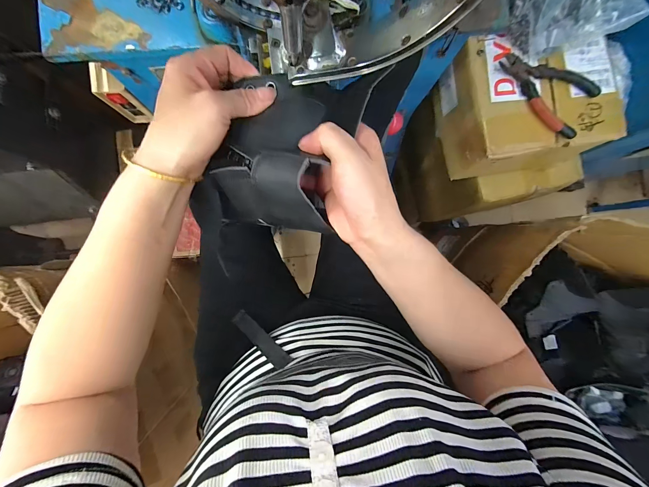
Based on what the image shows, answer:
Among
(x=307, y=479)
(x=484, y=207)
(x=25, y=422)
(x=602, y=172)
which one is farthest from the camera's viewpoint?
(x=602, y=172)

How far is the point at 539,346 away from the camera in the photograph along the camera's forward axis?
738 mm

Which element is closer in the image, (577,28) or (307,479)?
(307,479)

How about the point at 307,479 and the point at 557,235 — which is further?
the point at 557,235

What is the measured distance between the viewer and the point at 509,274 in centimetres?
49.1

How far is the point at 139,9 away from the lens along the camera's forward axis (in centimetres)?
34.0

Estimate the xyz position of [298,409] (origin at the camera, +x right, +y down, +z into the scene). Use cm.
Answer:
(-2.0, 12.4, 20.7)

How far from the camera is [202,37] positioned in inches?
13.38

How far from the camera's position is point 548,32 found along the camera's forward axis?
38.6 cm

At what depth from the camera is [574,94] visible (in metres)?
0.42

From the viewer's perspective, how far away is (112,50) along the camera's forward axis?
0.34 m

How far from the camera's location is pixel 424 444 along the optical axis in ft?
0.57

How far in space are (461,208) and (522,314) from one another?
35.1 cm

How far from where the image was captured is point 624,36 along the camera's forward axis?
0.47 m

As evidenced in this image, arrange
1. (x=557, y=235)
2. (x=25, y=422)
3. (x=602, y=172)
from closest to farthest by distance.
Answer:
(x=25, y=422), (x=557, y=235), (x=602, y=172)

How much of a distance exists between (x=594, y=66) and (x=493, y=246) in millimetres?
331

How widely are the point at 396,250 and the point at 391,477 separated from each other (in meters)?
0.15

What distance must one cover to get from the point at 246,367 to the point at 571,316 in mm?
810

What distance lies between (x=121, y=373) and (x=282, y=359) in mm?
180

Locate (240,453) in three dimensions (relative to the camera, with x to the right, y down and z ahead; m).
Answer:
(-0.053, 0.134, 0.175)

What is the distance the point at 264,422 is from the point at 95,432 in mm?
152

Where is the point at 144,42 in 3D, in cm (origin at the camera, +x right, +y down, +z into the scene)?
(-21.9, -24.4, 33.6)

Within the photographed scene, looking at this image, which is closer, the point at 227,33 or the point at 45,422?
the point at 45,422
